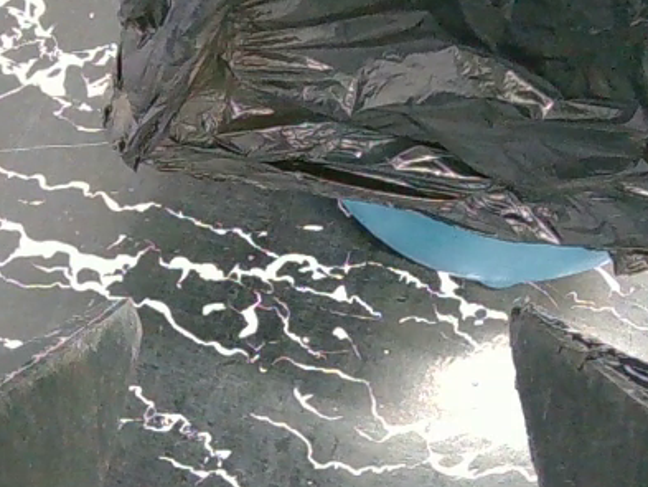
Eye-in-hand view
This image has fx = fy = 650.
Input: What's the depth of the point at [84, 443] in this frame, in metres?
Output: Looks like 0.116m.
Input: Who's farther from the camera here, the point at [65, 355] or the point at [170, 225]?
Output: The point at [170, 225] is the farther one.
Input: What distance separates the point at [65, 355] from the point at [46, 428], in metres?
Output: The distance is about 0.013m.
